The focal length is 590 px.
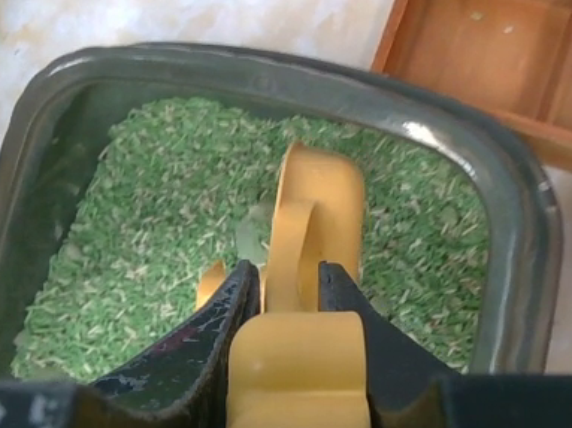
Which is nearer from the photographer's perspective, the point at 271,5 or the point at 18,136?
the point at 18,136

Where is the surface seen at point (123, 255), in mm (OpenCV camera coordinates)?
(-89, 23, 325)

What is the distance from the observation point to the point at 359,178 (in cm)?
20.0

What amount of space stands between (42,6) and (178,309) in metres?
0.35

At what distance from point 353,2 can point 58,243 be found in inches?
8.56

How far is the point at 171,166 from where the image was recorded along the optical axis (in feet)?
1.10

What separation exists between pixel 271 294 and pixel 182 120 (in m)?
0.20

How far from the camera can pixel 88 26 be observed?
37.7cm

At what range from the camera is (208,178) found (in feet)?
1.09

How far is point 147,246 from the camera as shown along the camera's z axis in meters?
0.33

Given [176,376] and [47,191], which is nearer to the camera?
[176,376]

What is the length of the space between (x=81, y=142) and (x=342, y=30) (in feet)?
0.53

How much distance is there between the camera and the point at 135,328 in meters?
0.32

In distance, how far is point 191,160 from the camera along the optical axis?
1.104ft

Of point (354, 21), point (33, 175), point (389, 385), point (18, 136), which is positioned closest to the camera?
point (389, 385)

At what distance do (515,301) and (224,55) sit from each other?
5.60 inches

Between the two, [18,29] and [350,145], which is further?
[18,29]

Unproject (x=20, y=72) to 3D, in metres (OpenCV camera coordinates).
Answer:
(-0.173, -0.093, 0.384)

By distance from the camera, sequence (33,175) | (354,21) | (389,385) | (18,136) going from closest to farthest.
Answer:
(389,385), (18,136), (33,175), (354,21)

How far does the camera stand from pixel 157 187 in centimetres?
33.4

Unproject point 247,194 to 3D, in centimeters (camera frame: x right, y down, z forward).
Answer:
(-2.1, -1.1, 32.6)

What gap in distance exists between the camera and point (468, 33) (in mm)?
319

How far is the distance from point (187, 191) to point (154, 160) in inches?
1.07
